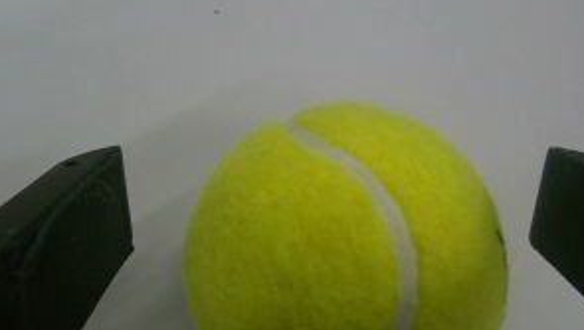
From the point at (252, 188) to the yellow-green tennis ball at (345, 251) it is 2.0 cm.
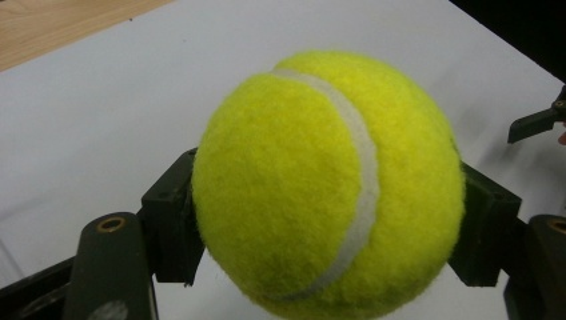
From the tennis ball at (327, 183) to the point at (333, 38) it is 33.7 cm.
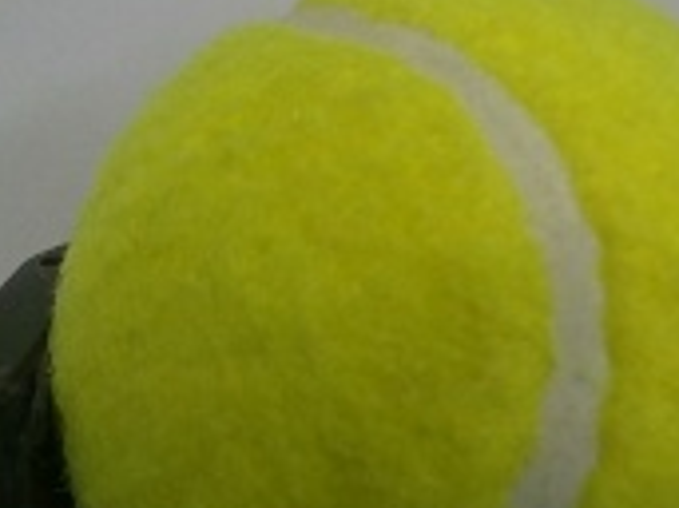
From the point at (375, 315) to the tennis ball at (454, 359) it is 0.4 cm.
